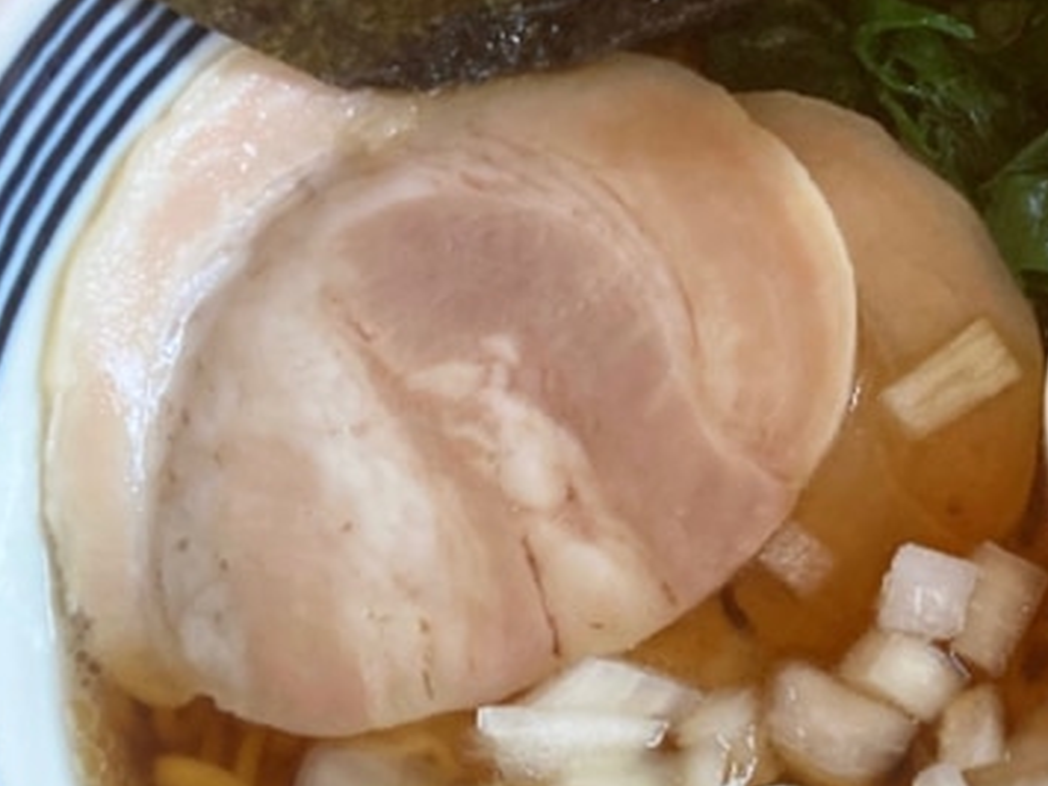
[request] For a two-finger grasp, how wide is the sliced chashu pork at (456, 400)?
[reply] 2.7 inches
